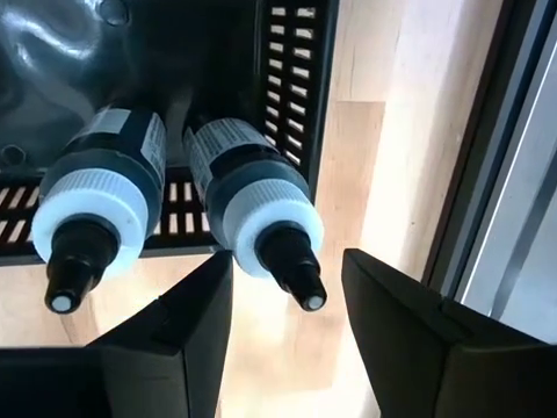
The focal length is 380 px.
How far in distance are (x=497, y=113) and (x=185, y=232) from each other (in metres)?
0.171

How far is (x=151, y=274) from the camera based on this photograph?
0.218 m

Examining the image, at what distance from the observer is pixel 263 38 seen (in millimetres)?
167

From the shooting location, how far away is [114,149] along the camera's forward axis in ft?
0.352

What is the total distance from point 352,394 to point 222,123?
262 mm

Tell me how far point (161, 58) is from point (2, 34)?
0.063 m

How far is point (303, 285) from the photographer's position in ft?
0.296

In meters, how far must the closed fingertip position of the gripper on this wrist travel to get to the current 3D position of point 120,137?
0.069

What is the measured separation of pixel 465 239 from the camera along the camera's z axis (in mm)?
244

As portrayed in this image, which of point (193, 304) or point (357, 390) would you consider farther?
point (357, 390)

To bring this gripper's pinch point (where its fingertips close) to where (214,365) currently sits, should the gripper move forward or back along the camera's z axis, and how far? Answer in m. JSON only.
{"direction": "back", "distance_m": 0.031}

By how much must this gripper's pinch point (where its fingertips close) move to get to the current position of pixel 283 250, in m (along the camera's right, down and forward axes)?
(-0.004, -0.007, -0.011)

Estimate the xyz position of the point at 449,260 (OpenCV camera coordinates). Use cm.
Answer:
(11.1, 3.3, 24.9)

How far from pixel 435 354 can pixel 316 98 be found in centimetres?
9.9

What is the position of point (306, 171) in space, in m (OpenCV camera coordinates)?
(0.011, -0.015, 0.150)

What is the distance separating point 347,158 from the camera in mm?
212

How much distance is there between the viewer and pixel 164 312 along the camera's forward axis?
68 millimetres

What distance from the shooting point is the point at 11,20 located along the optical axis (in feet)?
0.471

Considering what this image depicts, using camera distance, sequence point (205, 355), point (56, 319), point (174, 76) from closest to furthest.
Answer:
point (205, 355) → point (174, 76) → point (56, 319)

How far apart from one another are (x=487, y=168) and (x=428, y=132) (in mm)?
40

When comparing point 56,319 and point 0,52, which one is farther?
point 56,319

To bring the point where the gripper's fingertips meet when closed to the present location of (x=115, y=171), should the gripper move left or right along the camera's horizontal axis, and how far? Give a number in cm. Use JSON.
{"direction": "left", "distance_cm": 4.9}

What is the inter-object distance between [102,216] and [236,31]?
0.369 feet

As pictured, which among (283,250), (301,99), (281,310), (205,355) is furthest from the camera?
(281,310)

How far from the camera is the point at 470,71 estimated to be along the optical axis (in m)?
0.205

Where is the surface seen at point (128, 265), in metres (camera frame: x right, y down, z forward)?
(-0.040, 0.015, 0.098)

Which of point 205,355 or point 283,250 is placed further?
point 283,250
